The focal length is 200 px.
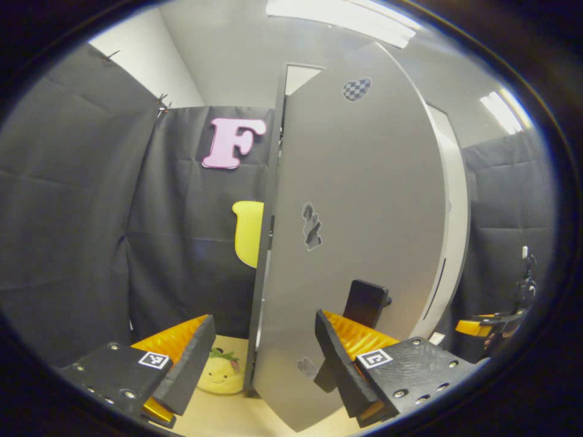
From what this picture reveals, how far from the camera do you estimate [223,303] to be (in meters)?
0.757

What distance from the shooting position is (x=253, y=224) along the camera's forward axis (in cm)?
81.7

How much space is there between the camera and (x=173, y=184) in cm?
78.5

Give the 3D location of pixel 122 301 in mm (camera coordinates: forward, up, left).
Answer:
(559, -446, 763)

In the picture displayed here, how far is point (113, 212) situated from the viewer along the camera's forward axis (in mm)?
580

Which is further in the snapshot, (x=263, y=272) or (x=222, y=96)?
(x=222, y=96)

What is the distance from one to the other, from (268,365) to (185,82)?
266.7 cm

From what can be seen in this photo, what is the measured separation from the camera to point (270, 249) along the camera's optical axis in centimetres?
34.4

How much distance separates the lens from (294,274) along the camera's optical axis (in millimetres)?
266

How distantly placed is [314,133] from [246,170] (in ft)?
2.129

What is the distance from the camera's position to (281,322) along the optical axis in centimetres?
27.3

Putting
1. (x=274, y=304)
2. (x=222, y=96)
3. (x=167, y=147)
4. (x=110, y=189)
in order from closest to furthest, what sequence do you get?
1. (x=274, y=304)
2. (x=110, y=189)
3. (x=167, y=147)
4. (x=222, y=96)

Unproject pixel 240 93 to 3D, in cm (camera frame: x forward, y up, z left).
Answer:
(200.4, 189.2, 60.7)

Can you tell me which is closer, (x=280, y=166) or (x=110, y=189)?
(x=280, y=166)

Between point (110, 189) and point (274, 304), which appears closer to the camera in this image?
point (274, 304)

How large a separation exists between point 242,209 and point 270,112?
64.2 cm

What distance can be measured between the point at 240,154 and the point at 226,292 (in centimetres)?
73.5

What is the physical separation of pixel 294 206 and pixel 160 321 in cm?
97.8

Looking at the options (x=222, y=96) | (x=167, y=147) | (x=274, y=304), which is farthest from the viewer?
(x=222, y=96)

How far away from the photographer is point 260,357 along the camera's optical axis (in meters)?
0.307

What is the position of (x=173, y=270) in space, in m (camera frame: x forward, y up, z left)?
(0.733, -0.272, 0.526)

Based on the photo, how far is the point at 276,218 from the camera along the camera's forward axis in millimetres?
337

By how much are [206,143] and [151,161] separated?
1.023ft
